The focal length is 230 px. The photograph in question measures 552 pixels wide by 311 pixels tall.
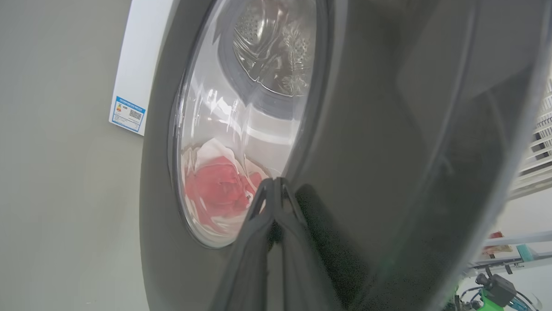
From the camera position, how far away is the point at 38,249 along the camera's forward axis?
0.411m

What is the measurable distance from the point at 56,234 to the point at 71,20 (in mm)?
603

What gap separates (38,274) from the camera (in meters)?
0.396

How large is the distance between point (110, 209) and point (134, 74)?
32.1cm

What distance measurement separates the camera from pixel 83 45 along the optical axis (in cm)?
61.6

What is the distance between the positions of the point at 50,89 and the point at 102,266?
0.444m

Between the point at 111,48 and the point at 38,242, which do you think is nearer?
the point at 38,242

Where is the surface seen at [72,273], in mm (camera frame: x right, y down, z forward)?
(-420, 242, 428)

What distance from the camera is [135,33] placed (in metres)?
0.418

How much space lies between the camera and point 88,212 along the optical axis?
48.6 centimetres

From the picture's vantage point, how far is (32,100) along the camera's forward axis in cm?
49.1

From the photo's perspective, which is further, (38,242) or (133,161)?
(133,161)

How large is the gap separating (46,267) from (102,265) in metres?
0.097

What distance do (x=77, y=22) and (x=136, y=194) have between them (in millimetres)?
547

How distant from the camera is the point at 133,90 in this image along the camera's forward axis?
0.526m

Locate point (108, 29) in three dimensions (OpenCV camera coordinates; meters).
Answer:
(-0.533, -0.402, 0.693)

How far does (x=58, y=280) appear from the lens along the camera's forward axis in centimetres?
41.0

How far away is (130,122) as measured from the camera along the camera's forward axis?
1.997 ft

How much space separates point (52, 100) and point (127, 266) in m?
0.440

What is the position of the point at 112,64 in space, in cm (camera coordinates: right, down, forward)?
(-48.4, -26.9, 65.0)
